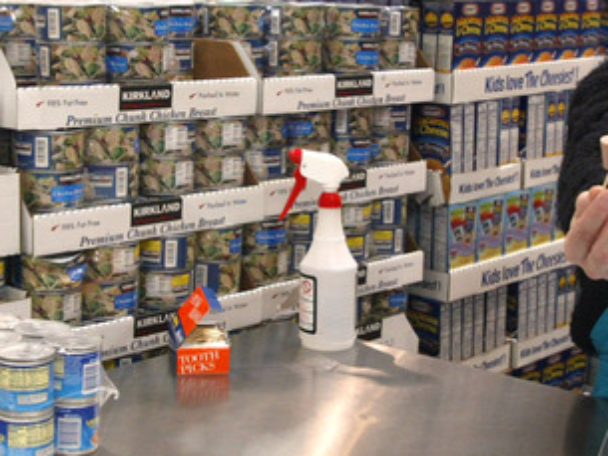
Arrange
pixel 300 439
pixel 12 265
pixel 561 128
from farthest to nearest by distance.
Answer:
pixel 561 128
pixel 12 265
pixel 300 439

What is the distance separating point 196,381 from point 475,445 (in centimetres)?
53

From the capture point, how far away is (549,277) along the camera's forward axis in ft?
11.7

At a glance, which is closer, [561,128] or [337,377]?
[337,377]

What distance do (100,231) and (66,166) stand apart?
141 millimetres

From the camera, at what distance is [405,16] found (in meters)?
2.99

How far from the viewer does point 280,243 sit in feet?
8.88

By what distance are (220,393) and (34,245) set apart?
1.42 ft

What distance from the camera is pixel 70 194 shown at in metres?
2.28

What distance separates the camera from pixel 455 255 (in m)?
3.15

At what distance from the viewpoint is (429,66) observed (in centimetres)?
313

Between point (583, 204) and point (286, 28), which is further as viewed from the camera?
point (286, 28)

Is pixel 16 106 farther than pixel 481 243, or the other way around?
pixel 481 243

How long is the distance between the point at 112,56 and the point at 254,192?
1.37ft

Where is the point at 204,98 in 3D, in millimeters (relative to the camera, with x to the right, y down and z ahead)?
(-198, -258, 2477)

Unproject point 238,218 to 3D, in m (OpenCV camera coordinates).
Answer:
(-0.14, -0.02, 2.58)

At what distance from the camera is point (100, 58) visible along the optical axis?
7.74 feet

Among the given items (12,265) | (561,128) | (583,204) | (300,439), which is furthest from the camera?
(561,128)

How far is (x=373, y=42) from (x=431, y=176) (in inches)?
16.3

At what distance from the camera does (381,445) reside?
192 centimetres

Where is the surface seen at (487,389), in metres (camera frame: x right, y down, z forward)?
(0.33, 0.29, 2.20)

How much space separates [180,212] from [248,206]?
0.61 ft

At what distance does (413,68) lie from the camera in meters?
3.04
